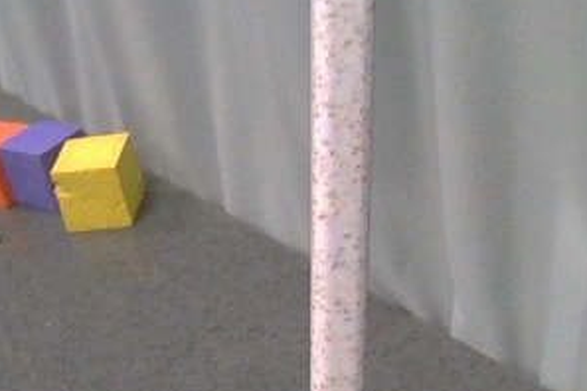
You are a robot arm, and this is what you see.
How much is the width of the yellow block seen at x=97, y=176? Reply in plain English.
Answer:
The yellow block seen at x=97, y=176 has a width of 79 mm.
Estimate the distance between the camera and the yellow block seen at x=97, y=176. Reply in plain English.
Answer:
The range from the camera to the yellow block seen at x=97, y=176 is 651 mm.
